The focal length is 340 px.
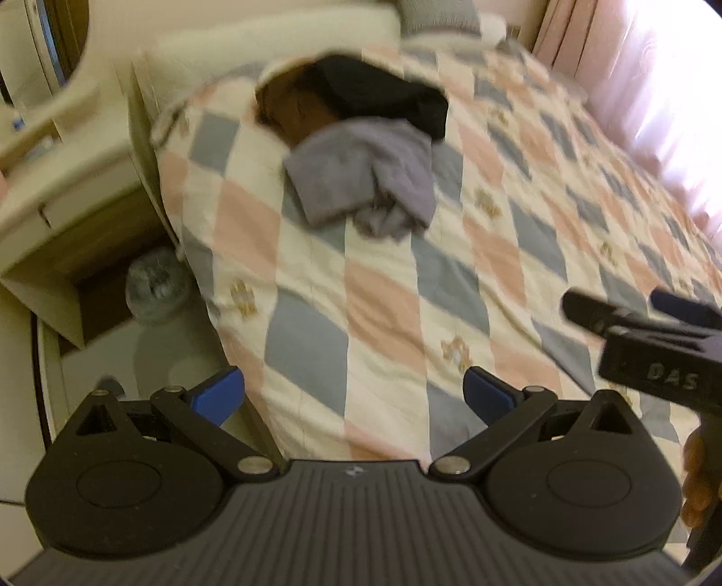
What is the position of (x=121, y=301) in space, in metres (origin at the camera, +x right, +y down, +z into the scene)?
(-0.907, 0.069, 1.082)

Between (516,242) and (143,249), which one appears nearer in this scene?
(516,242)

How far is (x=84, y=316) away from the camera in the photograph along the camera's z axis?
40.82 inches

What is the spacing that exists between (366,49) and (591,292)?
0.884 m

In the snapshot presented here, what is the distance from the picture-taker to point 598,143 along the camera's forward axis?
2.934 feet

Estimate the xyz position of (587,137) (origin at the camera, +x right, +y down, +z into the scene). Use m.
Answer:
(0.819, -0.516, 0.889)

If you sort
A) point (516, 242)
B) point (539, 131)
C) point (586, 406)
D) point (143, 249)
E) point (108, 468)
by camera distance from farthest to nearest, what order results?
point (143, 249) > point (539, 131) > point (516, 242) > point (586, 406) > point (108, 468)

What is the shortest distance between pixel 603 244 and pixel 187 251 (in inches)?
37.23

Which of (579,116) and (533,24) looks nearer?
(579,116)

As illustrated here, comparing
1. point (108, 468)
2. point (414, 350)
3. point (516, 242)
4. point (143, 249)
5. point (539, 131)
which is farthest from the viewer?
point (143, 249)

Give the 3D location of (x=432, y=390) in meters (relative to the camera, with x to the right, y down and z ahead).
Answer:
(0.113, 0.154, 0.462)

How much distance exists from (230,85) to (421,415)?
2.650ft

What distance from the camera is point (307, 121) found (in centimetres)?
58.3

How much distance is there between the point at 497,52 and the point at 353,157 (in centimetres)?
97.7

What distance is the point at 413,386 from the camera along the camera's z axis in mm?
464

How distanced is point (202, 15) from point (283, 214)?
0.765 m

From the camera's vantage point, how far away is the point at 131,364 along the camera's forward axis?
971 millimetres

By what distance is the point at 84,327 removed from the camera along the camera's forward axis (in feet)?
3.332

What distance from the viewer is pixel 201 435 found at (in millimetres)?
67

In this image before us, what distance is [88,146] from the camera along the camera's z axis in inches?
23.64

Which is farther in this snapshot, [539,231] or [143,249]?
[143,249]

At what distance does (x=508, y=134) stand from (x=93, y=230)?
4.482 ft

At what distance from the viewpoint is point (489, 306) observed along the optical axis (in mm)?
539
